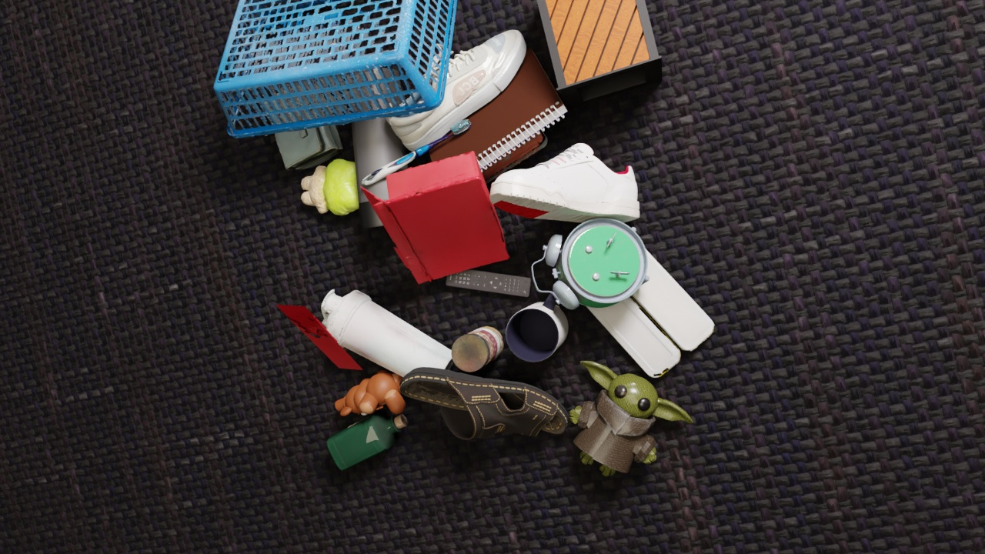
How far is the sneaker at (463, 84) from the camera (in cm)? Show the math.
Edges: (396, 134), (524, 38)
True span across the view ≈ 23.8 cm
Span in the image = √((524 − 396)² + (134 − 38)²) = 160 px
Focal length ≈ 710 px
Distance from the camera = focal length × true span ÷ span in the image = 710 × 23.8 ÷ 160 = 105.6 cm
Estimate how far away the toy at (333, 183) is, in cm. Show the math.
Edges: (301, 187), (358, 187)
True span across the view ≈ 9.3 cm
Span in the image = 358 − 301 = 57 px
Distance from the camera = focal length × true span ÷ span in the image = 710 × 9.3 ÷ 57 = 115.8 cm
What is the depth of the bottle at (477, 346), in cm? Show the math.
Edges: (453, 361), (502, 336)
True span across the view ≈ 8.5 cm
Span in the image = √((502 − 453)² + (361 − 336)²) = 55 px
Distance from the camera = focal length × true span ÷ span in the image = 710 × 8.5 ÷ 55 = 109.7 cm
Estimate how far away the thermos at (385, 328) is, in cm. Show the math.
Edges: (327, 293), (443, 369)
True span across the view ≈ 22.2 cm
Span in the image = √((443 − 327)² + (369 − 293)²) = 139 px
Distance from the camera = focal length × true span ÷ span in the image = 710 × 22.2 ÷ 139 = 113.4 cm
